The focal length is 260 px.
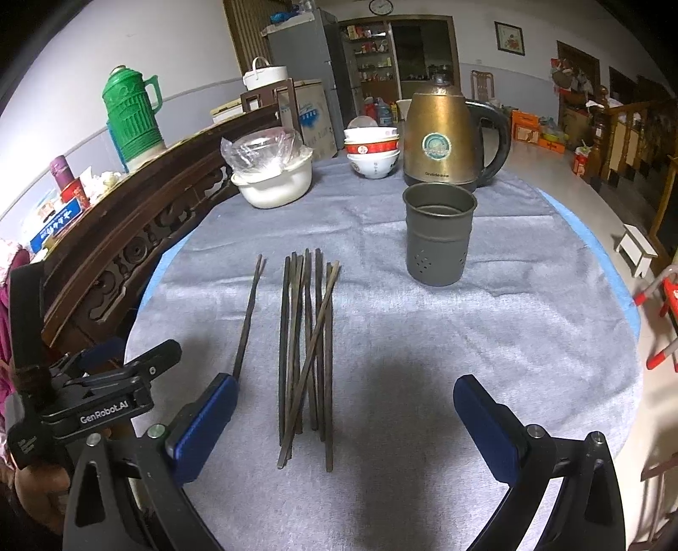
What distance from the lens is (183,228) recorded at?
20.81 inches

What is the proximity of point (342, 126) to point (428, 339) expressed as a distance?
2.848m

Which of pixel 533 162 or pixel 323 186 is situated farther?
pixel 533 162

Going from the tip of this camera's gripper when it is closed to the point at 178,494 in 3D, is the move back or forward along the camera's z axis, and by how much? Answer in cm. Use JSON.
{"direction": "back", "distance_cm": 8.7}

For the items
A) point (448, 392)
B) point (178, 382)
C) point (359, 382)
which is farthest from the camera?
point (178, 382)

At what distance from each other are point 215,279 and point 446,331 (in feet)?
1.108

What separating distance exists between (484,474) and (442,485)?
0.037 metres

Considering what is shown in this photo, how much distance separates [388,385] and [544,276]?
25.5cm

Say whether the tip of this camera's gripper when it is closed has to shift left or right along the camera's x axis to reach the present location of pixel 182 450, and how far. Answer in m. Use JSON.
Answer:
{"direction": "left", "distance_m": 0.051}

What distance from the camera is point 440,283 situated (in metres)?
0.289

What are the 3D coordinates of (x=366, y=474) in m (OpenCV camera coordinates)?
(0.019, 0.143, 0.177)

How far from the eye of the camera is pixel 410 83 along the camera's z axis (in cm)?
329.4

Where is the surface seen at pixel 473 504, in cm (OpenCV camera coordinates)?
(10.4, 16.4, 14.0)

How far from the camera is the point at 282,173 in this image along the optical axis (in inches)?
17.04

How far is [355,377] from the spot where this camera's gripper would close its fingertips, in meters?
0.116

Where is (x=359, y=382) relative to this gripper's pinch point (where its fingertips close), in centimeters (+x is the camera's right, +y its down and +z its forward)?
(1.4, 4.1, 10.5)

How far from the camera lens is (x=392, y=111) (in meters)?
3.300

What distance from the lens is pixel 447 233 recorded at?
0.237 meters

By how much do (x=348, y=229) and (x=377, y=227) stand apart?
0.151ft

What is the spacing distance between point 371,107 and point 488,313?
412.1cm

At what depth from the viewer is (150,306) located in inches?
14.29

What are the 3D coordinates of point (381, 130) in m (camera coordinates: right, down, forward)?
(0.077, -0.341, 0.445)

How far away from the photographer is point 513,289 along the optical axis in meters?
0.267

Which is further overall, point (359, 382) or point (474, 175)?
point (474, 175)

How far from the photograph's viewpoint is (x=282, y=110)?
1.270 metres

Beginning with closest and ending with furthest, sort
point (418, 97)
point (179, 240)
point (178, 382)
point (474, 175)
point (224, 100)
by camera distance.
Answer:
point (178, 382), point (418, 97), point (474, 175), point (179, 240), point (224, 100)

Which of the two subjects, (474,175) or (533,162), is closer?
(474,175)
